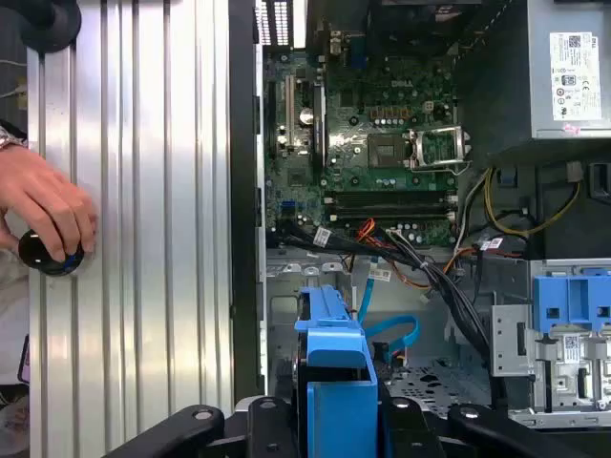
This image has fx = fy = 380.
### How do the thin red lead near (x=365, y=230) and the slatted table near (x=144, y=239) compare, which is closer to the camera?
The thin red lead.

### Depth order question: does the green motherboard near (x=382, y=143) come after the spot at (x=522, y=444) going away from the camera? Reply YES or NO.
YES.

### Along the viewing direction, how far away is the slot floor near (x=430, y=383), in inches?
16.4 in.

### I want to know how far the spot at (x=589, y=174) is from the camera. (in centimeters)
37.8 cm.

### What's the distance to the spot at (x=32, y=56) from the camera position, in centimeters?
48.2 cm.

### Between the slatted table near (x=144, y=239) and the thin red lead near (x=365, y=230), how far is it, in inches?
10.9 in.

